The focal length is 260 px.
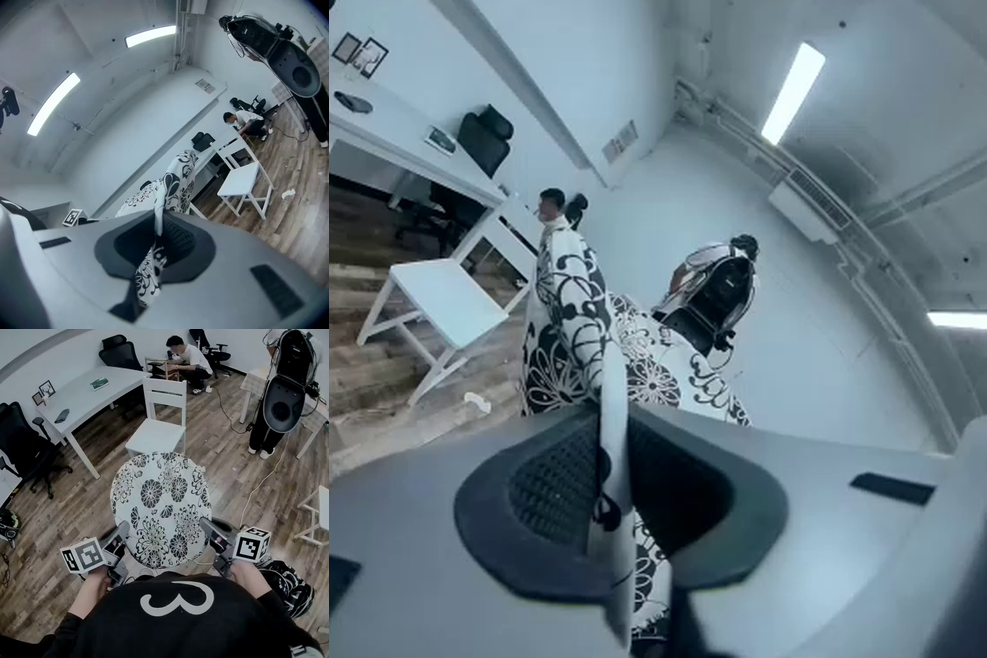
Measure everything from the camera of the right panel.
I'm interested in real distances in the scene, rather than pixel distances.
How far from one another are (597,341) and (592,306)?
1.6cm

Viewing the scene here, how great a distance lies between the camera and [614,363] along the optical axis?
0.362ft

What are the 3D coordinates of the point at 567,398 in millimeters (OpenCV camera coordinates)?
(-40, 33, 116)

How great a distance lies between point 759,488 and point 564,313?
9.4 cm

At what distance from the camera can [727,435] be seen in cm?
8.9

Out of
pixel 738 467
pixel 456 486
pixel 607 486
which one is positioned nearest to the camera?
pixel 456 486

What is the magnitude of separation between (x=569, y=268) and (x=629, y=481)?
3.77 inches

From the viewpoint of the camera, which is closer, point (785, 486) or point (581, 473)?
point (785, 486)

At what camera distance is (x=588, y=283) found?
0.117 m

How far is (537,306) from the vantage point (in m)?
0.118

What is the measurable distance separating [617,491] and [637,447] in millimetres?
21

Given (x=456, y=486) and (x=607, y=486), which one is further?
(x=607, y=486)

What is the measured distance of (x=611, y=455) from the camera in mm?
100

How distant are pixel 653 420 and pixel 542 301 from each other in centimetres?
7.3

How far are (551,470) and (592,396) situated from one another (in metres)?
0.037

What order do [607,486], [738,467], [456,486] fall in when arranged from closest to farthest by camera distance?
[456,486] < [738,467] < [607,486]

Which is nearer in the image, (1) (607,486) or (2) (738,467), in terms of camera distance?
(2) (738,467)

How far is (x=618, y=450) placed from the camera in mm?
101

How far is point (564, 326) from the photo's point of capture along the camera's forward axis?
111 millimetres

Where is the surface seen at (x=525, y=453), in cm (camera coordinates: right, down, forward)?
(-3.7, 3.7, 6.9)

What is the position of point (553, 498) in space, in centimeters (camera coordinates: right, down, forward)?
(-3.1, 5.5, 7.5)

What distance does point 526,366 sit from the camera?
12.4 centimetres

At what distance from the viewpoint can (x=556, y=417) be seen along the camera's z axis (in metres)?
0.095
